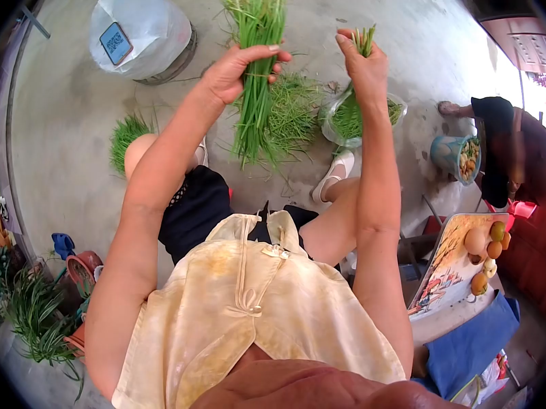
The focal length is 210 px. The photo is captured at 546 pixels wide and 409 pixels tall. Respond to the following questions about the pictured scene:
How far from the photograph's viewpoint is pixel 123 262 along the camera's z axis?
8.08 inches

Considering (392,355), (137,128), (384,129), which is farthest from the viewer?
(137,128)

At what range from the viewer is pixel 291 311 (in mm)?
216

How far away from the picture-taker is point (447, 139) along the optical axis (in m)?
0.685

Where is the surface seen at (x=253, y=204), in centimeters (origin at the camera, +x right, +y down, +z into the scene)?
(-8.0, 0.2, 85.9)

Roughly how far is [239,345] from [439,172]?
1226mm

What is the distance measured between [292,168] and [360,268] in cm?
58.2

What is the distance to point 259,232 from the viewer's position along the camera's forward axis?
0.482 metres

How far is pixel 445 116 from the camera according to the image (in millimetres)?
738

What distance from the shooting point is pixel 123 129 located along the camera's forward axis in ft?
2.209

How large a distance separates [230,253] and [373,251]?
0.225 metres

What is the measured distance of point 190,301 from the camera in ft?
0.618

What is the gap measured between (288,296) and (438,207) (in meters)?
1.183

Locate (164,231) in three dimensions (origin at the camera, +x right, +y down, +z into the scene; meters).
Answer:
(-0.216, 0.055, 0.377)

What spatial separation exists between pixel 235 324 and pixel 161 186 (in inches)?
9.08

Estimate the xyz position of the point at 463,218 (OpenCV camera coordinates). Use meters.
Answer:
(0.502, 0.040, 0.383)

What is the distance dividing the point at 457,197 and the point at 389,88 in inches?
32.13

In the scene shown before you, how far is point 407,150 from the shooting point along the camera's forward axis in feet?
2.770

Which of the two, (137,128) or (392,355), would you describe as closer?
(392,355)

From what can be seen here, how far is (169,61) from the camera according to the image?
51.0 centimetres

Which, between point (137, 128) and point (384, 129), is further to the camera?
point (137, 128)

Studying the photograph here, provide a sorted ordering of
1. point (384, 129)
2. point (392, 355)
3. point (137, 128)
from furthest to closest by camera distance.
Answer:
point (137, 128) → point (384, 129) → point (392, 355)
